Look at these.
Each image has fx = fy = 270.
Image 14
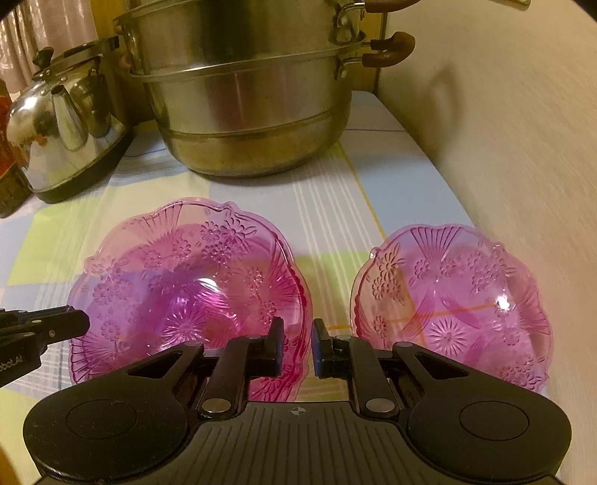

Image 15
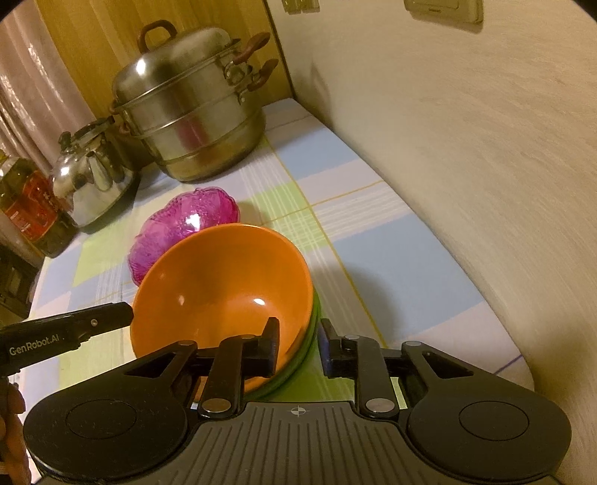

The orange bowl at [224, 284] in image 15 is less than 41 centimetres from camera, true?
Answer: Yes.
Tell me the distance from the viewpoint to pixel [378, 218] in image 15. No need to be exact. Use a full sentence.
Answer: The distance from the camera to pixel [378, 218] in image 15 is 36 centimetres.
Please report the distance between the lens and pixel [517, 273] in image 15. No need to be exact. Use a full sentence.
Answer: Pixel [517, 273] in image 15 sits 19 centimetres from the camera.
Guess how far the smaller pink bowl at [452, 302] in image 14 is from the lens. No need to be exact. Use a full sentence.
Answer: The depth of the smaller pink bowl at [452, 302] in image 14 is 22 centimetres.
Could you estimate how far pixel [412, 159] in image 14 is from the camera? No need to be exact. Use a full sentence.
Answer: The camera sees pixel [412, 159] in image 14 at a depth of 34 centimetres.
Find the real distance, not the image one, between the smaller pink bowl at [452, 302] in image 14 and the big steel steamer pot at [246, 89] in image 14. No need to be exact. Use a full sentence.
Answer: The big steel steamer pot at [246, 89] in image 14 lies at a distance from the smaller pink bowl at [452, 302] in image 14 of about 27 centimetres.
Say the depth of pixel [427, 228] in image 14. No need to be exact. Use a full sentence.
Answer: The camera sees pixel [427, 228] in image 14 at a depth of 22 centimetres.
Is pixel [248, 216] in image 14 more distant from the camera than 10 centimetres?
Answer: Yes.
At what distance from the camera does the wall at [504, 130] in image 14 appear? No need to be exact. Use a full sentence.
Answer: The image puts the wall at [504, 130] in image 14 at a depth of 21 centimetres.
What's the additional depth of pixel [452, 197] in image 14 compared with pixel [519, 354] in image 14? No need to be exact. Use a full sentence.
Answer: Measured from the camera, pixel [452, 197] in image 14 sits behind pixel [519, 354] in image 14 by 13 centimetres.
